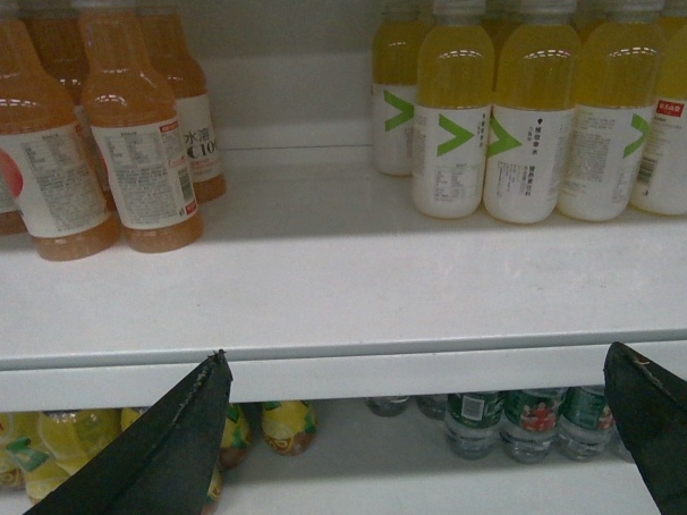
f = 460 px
How far away does the white label at pixel <150, 177> sit from the point where this was shot? No need to be exact.

Maybe 35 cm.

To grab the white label at pixel <150, 177>, do I steer left or right?

The answer is left.

